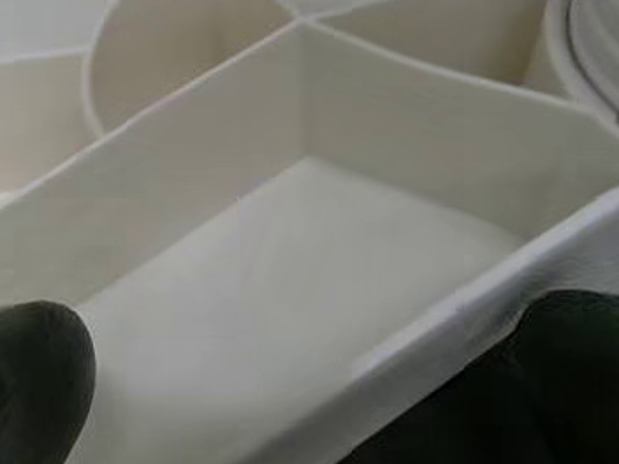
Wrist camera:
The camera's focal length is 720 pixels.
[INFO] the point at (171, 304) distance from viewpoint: 11.7cm
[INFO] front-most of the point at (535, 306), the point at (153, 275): The point at (535, 306)
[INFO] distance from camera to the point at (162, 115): 10.9cm
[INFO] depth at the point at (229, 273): 12.0cm
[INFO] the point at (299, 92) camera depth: 12.3cm
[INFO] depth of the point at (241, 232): 12.5cm
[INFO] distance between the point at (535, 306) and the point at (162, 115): 6.0cm
